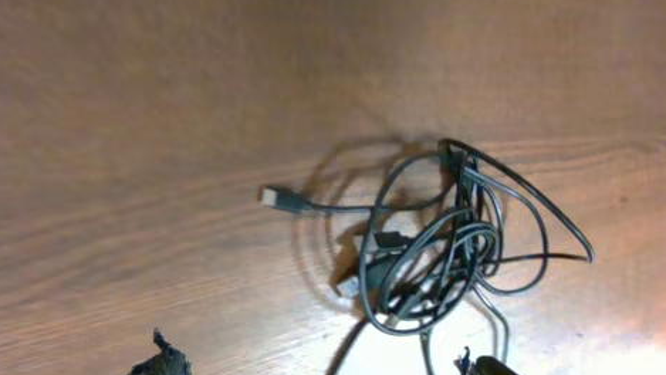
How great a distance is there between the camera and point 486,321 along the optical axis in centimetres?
35.5

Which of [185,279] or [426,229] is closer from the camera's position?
[185,279]

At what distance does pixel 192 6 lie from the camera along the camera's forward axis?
0.742 feet

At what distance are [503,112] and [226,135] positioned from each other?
0.22 meters

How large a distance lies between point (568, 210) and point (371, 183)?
0.728 feet

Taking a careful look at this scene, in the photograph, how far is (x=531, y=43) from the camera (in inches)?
14.41

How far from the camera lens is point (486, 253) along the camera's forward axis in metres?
0.33

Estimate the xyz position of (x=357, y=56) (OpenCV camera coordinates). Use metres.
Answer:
(0.014, -0.078, 0.278)

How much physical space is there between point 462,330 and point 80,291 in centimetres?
25.8

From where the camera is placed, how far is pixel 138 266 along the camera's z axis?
217 millimetres

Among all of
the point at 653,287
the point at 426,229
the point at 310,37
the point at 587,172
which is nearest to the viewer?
the point at 310,37

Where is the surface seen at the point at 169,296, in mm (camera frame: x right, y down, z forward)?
(-81, 54, 225)

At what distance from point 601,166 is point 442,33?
0.761 feet

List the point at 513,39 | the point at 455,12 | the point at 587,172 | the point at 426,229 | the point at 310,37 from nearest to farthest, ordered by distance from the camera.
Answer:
1. the point at 310,37
2. the point at 426,229
3. the point at 455,12
4. the point at 513,39
5. the point at 587,172

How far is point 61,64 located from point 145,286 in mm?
104

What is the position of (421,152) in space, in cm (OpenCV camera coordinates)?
(5.9, -2.3, 30.9)

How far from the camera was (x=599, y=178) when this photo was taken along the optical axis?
433 mm

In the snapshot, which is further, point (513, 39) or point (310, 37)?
point (513, 39)

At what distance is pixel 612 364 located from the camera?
0.47 metres

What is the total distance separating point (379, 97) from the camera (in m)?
0.29

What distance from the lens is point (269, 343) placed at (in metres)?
0.26

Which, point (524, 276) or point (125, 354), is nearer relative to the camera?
point (125, 354)

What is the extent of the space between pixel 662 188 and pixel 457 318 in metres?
0.34
